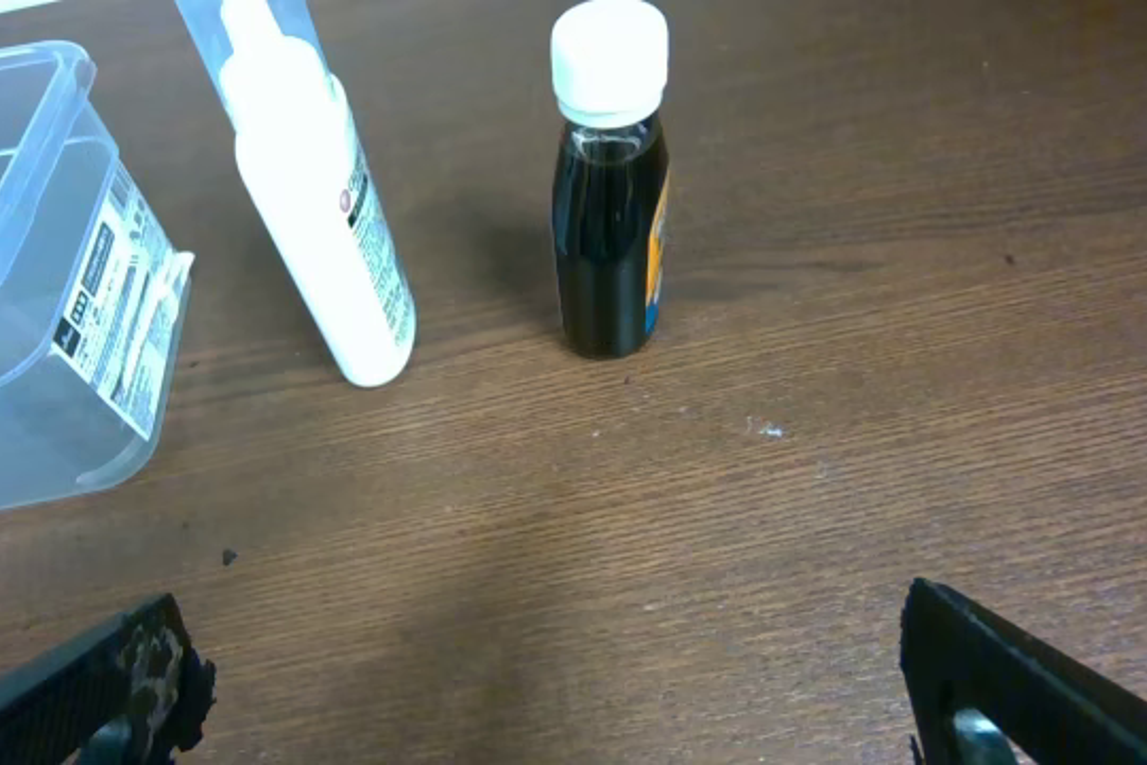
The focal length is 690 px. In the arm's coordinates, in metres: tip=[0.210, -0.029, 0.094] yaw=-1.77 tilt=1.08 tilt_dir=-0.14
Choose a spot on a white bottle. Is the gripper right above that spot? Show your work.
White bottle: pixel (298, 147)
Spot straight below the gripper: (561, 755)
Offset right in the image ≈ -0.059 m
Offset up in the image ≈ 0.129 m
Image right, in the arm's axes = (cos(yaw), sin(yaw)) = (cos(-1.77), sin(-1.77)) = (-0.198, -0.980)
Image up, in the arm's axes = (-sin(yaw), cos(yaw)) = (0.980, -0.198)
Move = offset right × image right + offset up × image up = -0.059 × (-0.198, -0.980) + 0.129 × (0.980, -0.198) = (0.138, 0.032) m
Target = tip + move = (0.210, -0.029) + (0.138, 0.032) = (0.348, 0.003) m
Length of the move = √(0.138² + 0.032²) = 0.142 m
Lined up (within 0.02 m)? 0.142 ≥ 0.02, so no
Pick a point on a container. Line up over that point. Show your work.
Container: pixel (15, 268)
Spot straight below the gripper: (561, 755)
Offset right in the image ≈ -0.144 m
Offset up in the image ≈ 0.110 m
Image right, in the arm's axes = (cos(yaw), sin(yaw)) = (cos(-1.77), sin(-1.77)) = (-0.198, -0.980)
Image up, in the arm's axes = (-sin(yaw), cos(yaw)) = (0.980, -0.198)
Move = offset right × image right + offset up × image up = -0.144 × (-0.198, -0.980) + 0.110 × (0.980, -0.198) = (0.136, 0.119) m
Target = tip + move = (0.210, -0.029) + (0.136, 0.119) = (0.346, 0.090) m
Length of the move = √(0.136² + 0.119²) = 0.181 m
Lined up before moving (within 0.02 m)? 0.181 ≥ 0.02, so no
